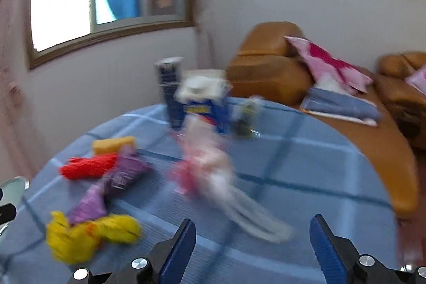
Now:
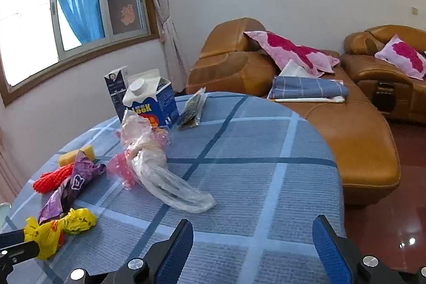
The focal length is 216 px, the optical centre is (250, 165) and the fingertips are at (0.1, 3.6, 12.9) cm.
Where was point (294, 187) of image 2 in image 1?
[363, 228]
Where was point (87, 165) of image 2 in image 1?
[134, 162]
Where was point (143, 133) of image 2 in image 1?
[211, 142]
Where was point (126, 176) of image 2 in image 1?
[187, 186]
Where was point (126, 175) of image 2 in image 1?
[187, 186]
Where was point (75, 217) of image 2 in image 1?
[123, 227]
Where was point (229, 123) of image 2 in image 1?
[289, 143]
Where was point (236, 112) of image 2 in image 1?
[294, 131]
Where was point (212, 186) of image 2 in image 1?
[283, 213]
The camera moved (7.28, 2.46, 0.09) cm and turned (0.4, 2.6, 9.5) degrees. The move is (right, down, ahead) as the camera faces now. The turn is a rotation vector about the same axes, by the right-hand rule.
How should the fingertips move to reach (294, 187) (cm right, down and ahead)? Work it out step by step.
Match in image 1: (363, 228)
Lens distortion: too large to triangulate
Estimated depth ≈ 19.4 cm
Right of the camera = (x - centre x) · depth / focal length = (294 - 250) · 19.4 / 216 = 4.0 cm
Down from the camera = (y - centre y) · depth / focal length = (187 - 165) · 19.4 / 216 = 2.0 cm
From the fingertips = (right, down, depth) - fingertips = (4.0, 2.0, 19.4) - (0.1, 3.6, 12.9) = (3.9, -1.6, 6.5) cm
Would the fingertips close on that exact spot? no
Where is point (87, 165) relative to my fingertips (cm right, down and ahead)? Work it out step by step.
Match in image 1: (134, 162)
Lens distortion: too large to triangulate
Estimated depth ≈ 24.6 cm
Right of the camera ≈ -23.6 cm
Down from the camera ≈ -0.1 cm
From the fingertips = (right, down, depth) - fingertips = (-23.6, -0.1, 24.6) - (0.1, 3.6, 12.9) = (-23.7, -3.7, 11.7) cm
Would the fingertips close on that exact spot? no
